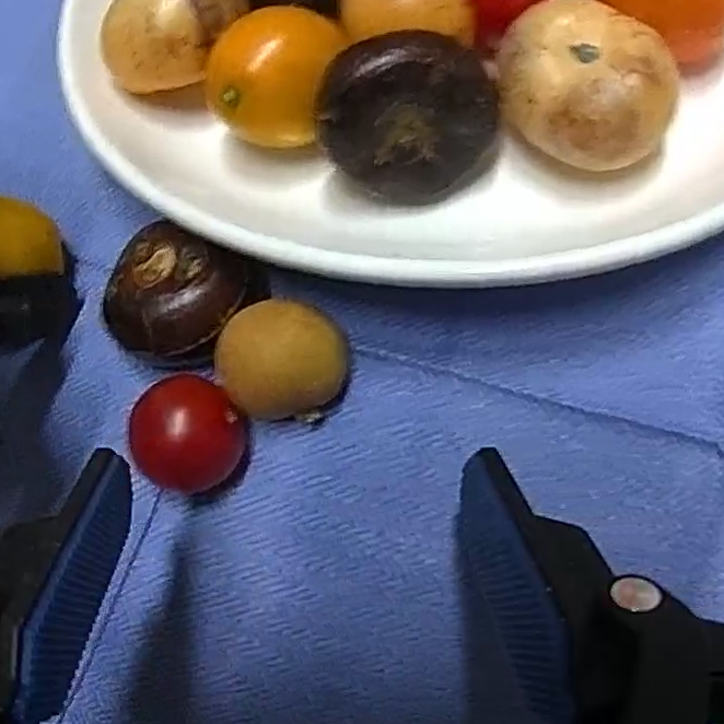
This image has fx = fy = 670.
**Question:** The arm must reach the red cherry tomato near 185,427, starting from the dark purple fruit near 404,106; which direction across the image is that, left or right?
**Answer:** left

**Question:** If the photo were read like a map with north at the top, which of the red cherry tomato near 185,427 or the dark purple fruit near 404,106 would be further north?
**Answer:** the dark purple fruit

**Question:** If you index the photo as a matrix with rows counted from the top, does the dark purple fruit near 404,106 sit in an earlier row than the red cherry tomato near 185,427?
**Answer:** yes

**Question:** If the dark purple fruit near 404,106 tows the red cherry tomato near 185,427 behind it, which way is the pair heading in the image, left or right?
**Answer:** right

